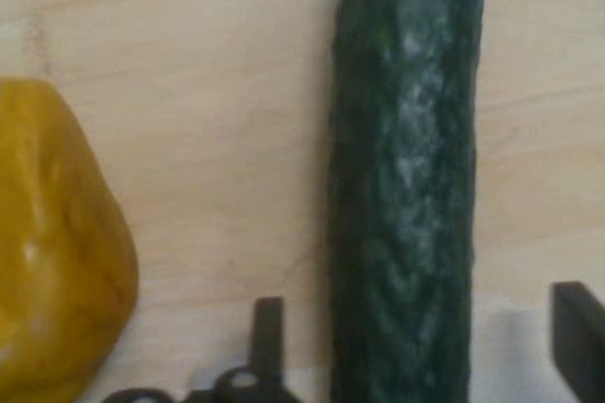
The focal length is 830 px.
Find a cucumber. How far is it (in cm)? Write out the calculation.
Pixel: (406, 47)
Opposite edges: (331, 156), (475, 162)
Size in pixels = √((475 − 331)² + (162 − 156)²) = 144 px
Real size ≈ 3.7 cm
Depth = focal length × real size ÷ size in pixels = 830 × 3.7 ÷ 144 = 21.3 cm
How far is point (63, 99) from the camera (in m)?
0.23
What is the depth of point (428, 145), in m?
0.20
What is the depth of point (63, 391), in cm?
21.1
